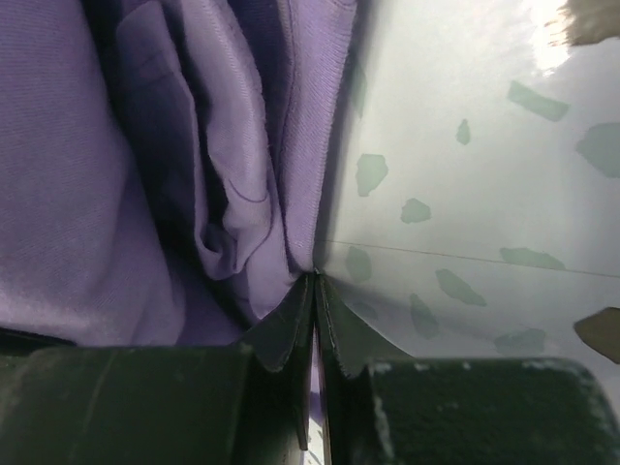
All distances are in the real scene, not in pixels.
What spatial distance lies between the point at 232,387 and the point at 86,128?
9.6 cm

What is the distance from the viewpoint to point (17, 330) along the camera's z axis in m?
0.099

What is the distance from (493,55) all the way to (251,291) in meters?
0.121

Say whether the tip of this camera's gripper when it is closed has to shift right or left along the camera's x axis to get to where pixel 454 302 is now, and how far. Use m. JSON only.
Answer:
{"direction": "right", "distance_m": 0.039}

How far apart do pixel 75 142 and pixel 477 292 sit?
0.110 metres

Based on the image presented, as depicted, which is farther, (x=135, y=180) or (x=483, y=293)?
(x=135, y=180)

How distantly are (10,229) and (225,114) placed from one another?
0.198 feet

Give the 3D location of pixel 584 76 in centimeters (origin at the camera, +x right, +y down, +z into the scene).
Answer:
(4.3, -2.6, 6.0)

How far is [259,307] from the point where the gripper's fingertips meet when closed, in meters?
0.029

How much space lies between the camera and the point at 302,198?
0.121 meters

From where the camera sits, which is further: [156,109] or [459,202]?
[156,109]

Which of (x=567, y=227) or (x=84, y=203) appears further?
(x=84, y=203)

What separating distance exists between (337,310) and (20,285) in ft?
0.261

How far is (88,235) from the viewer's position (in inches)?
4.15

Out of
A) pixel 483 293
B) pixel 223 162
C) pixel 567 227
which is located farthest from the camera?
pixel 223 162

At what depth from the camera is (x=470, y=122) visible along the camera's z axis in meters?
0.077

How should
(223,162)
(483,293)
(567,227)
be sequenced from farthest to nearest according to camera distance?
(223,162) → (483,293) → (567,227)

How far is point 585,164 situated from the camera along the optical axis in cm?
6.6

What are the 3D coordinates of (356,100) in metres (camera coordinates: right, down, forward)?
(0.010, -0.034, 0.095)

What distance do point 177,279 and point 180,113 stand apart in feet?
0.226

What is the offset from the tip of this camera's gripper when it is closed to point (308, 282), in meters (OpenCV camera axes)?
(-0.002, -0.003, -0.017)

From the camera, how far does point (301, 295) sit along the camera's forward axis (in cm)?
11.9

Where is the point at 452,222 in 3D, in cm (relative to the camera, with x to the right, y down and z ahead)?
(3.3, -0.4, 9.2)

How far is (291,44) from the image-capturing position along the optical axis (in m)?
0.097

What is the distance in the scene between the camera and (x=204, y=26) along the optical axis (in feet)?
0.305

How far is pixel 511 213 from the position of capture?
0.081 meters
